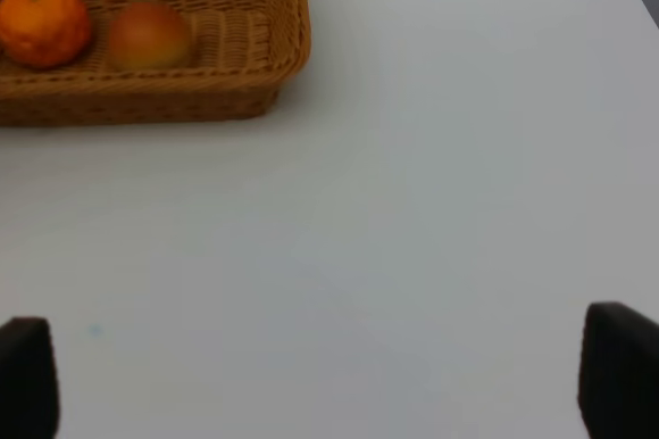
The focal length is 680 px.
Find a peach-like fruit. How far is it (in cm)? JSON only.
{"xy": [148, 34], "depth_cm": 51.0}
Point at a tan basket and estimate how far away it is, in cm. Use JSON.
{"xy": [293, 13], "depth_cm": 52.0}
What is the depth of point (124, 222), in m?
0.461
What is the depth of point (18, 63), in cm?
56.1
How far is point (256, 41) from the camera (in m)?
0.573
